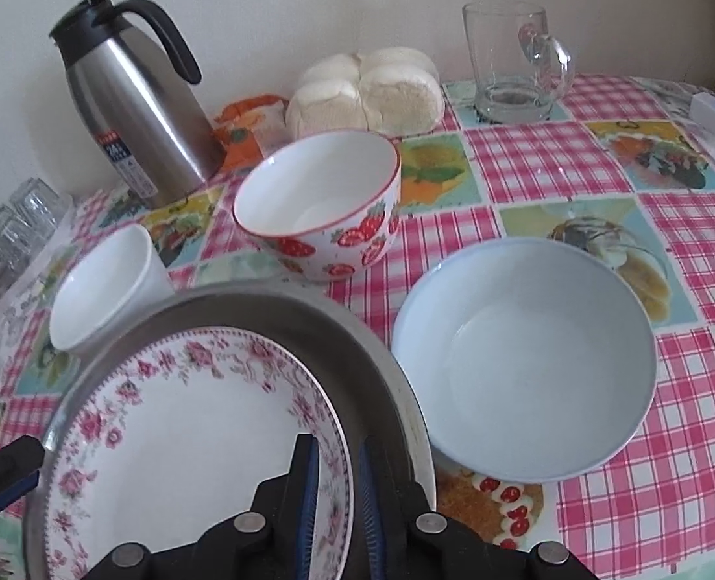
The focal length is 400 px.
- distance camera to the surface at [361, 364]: 15.6 centimeters
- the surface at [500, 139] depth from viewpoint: 33.5 centimeters
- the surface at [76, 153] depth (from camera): 54.0 centimeters
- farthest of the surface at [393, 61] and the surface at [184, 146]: the surface at [184, 146]
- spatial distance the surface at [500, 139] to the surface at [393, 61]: 12.4 centimeters
